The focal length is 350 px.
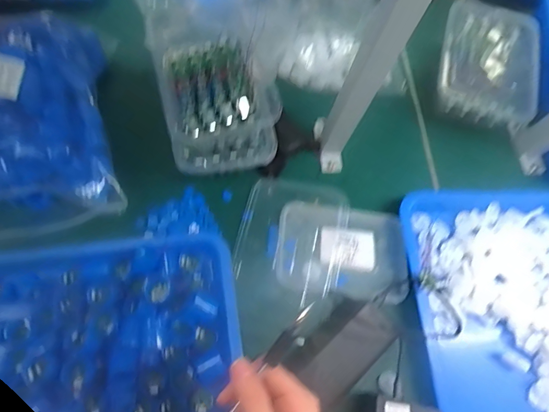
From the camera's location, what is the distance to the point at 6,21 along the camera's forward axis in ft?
1.49

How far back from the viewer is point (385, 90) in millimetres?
620

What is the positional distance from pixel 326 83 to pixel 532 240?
1.206 ft

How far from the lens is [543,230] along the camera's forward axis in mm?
536

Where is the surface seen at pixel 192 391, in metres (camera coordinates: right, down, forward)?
(-0.094, 0.209, 0.395)

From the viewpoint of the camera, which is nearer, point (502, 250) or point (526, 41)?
point (502, 250)

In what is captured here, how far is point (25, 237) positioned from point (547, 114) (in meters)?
0.73

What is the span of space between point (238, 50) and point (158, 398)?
0.45 meters

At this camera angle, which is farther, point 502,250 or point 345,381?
point 502,250

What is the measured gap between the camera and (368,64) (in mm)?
384

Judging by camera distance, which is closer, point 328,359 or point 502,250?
point 328,359

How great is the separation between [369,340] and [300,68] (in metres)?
0.42

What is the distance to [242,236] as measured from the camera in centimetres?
48.6

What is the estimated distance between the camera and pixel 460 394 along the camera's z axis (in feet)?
1.47

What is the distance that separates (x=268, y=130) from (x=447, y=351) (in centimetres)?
35.1

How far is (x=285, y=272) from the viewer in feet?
1.56

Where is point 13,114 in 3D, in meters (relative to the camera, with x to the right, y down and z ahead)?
(-0.344, -0.120, 0.424)

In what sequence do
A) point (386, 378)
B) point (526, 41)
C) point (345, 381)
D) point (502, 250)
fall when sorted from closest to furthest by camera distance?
1. point (345, 381)
2. point (386, 378)
3. point (502, 250)
4. point (526, 41)

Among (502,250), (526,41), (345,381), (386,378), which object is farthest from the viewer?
(526,41)

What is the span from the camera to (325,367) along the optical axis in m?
0.40

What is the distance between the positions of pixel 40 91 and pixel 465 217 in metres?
0.60

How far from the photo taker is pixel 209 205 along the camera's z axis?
496 mm

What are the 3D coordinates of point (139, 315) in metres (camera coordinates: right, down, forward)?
(-0.158, 0.126, 0.396)
